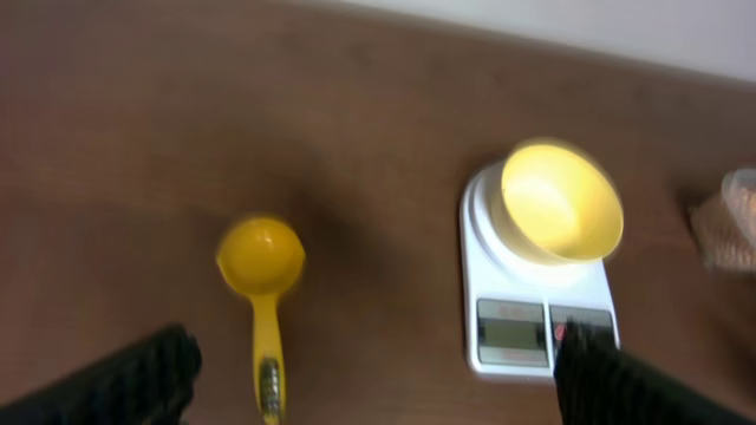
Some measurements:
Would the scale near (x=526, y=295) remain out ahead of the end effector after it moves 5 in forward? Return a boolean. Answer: True
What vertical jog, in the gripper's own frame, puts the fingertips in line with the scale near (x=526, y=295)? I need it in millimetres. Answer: The gripper's vertical error to the scale near (x=526, y=295), expressed in its own frame, is 153 mm down.
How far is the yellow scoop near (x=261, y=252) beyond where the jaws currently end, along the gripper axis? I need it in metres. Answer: Approximately 0.201 m.
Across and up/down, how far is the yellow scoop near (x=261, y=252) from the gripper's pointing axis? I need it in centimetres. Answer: The in-plane displacement from the gripper axis to the yellow scoop near (x=261, y=252) amounts to 9.9 cm to the left and 9.7 cm down.
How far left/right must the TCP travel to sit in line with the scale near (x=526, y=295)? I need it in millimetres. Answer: That's 135 mm to the right.
